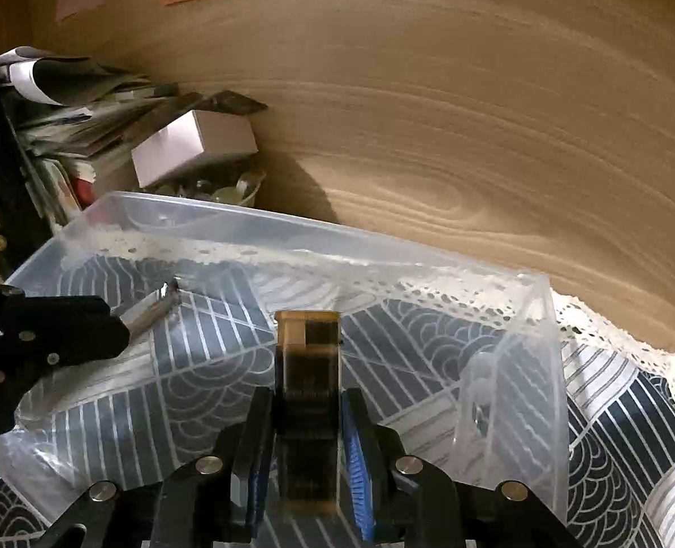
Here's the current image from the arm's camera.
distance from camera to the dark lighter at (306,387)? No need to be exact. Tell me briefly.
Estimated at 109 millimetres.
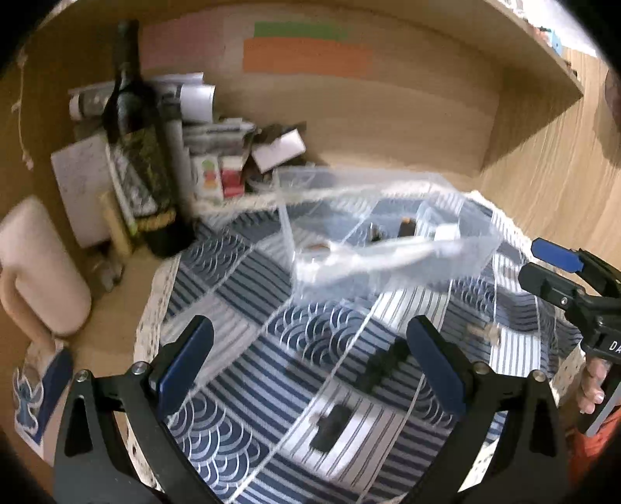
distance from camera to the blue-and-white patterned cloth at (241,302)? No need to be exact. Tell me briefly.
Estimated at 220 millimetres.
